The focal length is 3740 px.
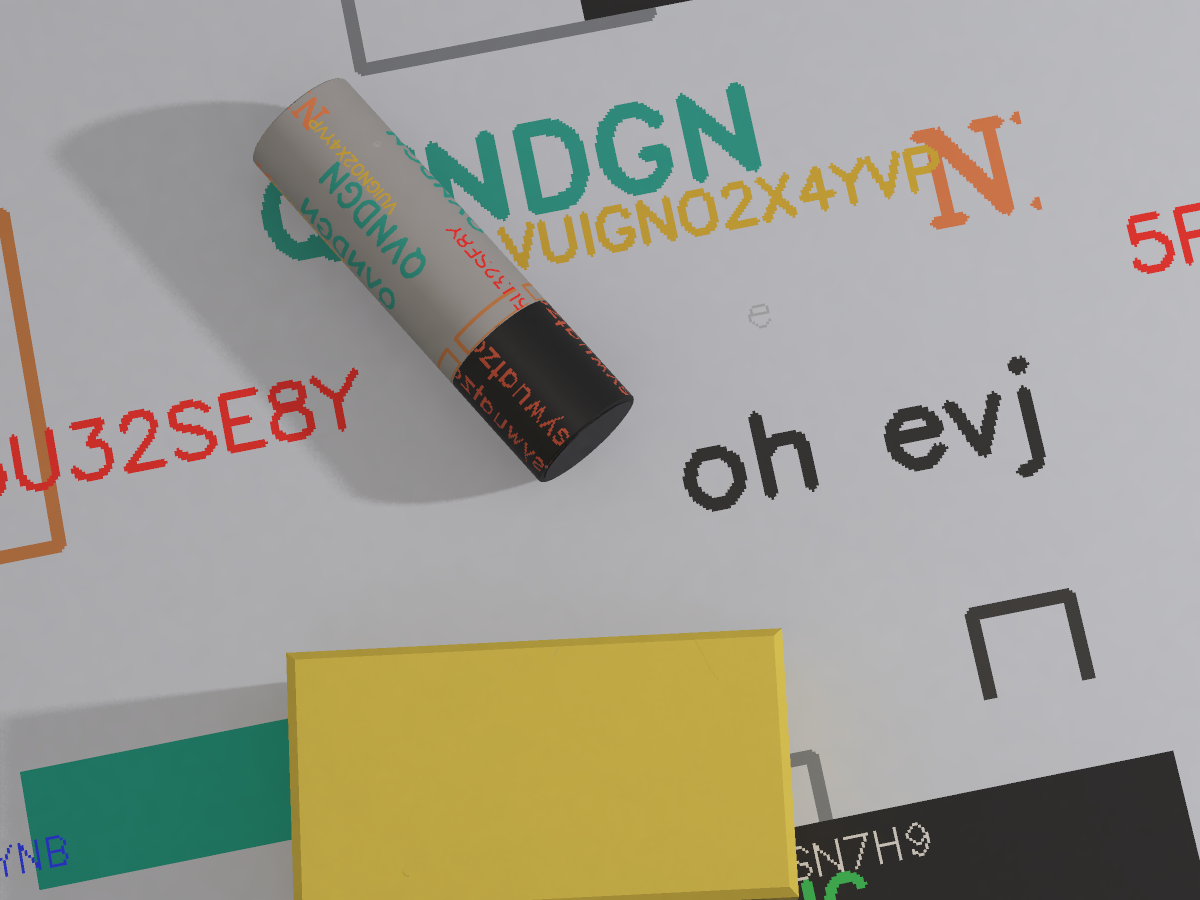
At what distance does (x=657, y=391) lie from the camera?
1.813ft

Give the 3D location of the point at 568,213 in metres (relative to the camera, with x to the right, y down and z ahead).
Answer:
(-0.005, -0.035, 0.559)

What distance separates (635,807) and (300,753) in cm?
4.7

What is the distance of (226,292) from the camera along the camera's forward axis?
1.825 feet

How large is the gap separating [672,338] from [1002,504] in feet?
0.179

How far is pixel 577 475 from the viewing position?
0.549 metres

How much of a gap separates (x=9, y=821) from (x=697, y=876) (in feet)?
0.332

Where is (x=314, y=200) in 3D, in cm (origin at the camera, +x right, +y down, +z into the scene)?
(-4.2, -3.6, 54.4)

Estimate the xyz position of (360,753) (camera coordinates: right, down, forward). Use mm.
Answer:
(-33, 42, 517)

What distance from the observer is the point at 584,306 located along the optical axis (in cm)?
55.6

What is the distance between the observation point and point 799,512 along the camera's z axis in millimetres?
548

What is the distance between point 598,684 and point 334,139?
9.0 centimetres

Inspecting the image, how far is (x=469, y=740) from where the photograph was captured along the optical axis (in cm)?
51.7

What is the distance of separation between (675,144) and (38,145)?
3.77 inches

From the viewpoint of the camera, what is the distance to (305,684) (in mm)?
519

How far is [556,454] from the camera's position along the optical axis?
534 mm

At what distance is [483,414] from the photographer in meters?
0.541

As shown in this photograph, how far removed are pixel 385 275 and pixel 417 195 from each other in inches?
0.49
